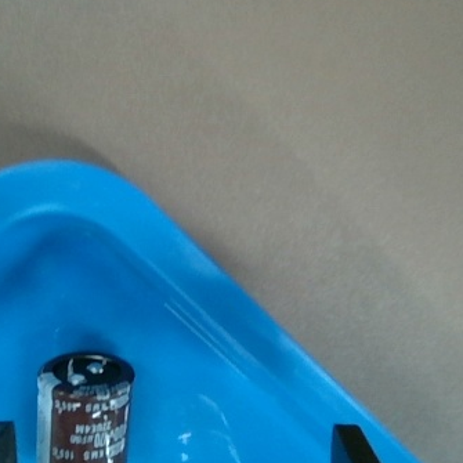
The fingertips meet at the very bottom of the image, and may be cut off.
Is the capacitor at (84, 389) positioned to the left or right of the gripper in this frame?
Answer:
Left, as far as I can tell.
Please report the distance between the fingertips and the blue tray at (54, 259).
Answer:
Distance is 0.07 metres.
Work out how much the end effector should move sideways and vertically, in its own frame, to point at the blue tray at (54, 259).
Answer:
It's 0.04 metres to the left and 0.06 metres up in the gripper's frame.
